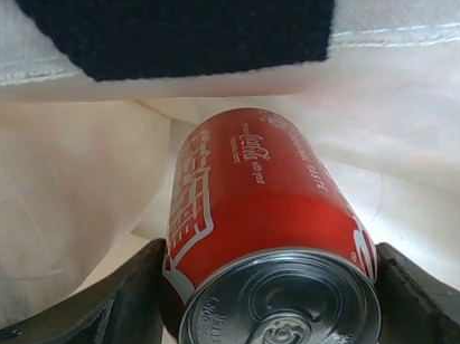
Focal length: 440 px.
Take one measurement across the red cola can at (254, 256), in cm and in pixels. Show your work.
Real size ≈ 5.7 cm
Edges: (166, 256), (376, 256)
Apparent size = 376 − 166 = 210 px
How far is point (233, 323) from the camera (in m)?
0.11
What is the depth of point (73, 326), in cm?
8.0
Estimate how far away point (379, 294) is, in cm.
12.4
